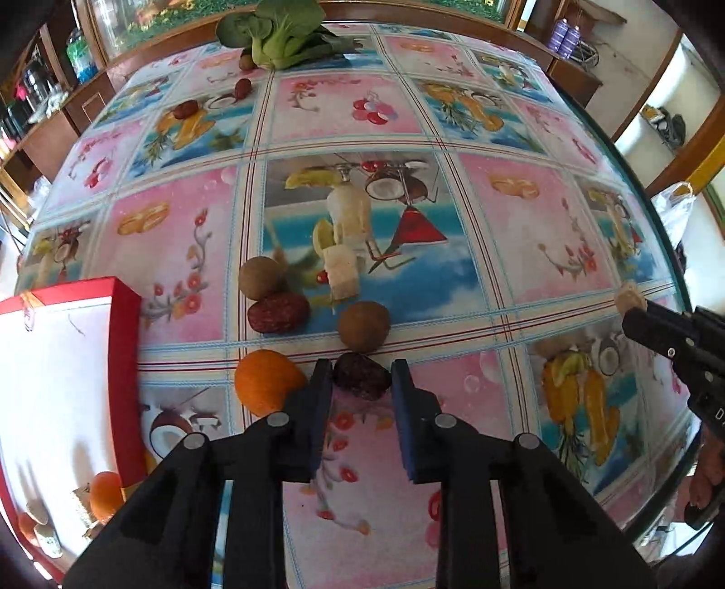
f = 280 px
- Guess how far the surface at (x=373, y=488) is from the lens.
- I'd say 11.0cm.
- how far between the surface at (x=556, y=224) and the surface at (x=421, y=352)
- Roughly 15.7cm in a straight line.
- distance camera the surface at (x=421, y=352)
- That's 13.5cm.
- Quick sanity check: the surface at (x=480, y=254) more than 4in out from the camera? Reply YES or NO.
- YES.
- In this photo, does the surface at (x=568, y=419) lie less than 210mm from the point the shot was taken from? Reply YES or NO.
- YES.
